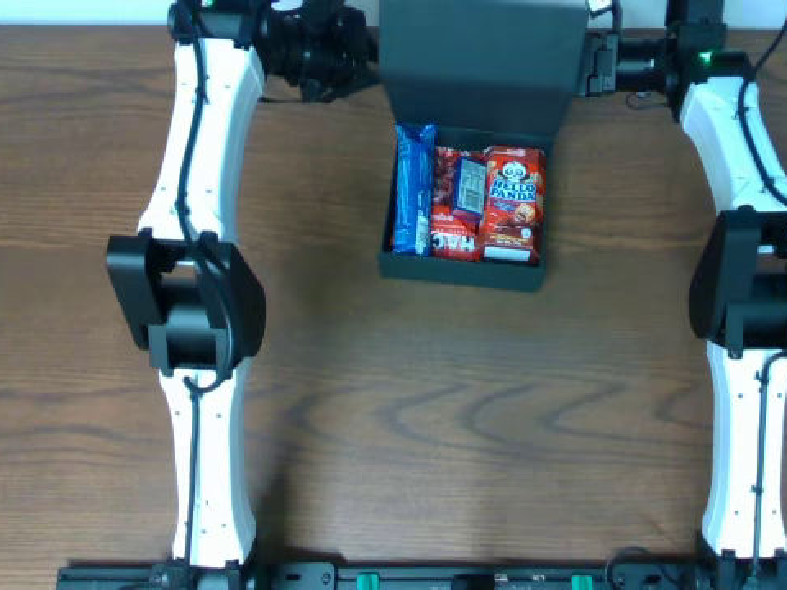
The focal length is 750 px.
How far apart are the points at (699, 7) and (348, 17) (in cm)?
35.8
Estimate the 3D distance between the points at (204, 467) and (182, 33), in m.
0.363
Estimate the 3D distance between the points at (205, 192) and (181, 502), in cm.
27.6
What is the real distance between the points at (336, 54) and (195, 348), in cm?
33.5
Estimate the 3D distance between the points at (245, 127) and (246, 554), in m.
0.385
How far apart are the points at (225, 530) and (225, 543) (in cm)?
1.2
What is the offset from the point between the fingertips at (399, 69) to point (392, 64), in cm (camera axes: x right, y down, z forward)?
-0.6, -0.1, -1.4
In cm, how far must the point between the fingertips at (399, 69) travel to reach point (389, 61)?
2.0
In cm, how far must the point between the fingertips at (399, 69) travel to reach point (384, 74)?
3.5
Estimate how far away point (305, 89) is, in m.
0.809
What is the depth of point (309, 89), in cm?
80.4
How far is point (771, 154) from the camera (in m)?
0.665
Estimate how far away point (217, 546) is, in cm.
66.2
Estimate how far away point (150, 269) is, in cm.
59.7
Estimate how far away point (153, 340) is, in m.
0.598
